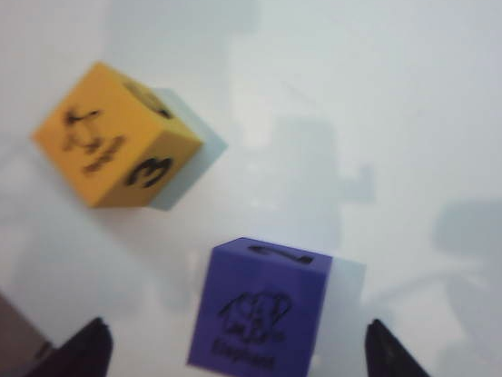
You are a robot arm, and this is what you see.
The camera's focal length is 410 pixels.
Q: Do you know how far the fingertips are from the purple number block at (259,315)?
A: 3.1 in.
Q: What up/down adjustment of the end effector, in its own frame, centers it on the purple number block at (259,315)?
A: 2.3 in down.
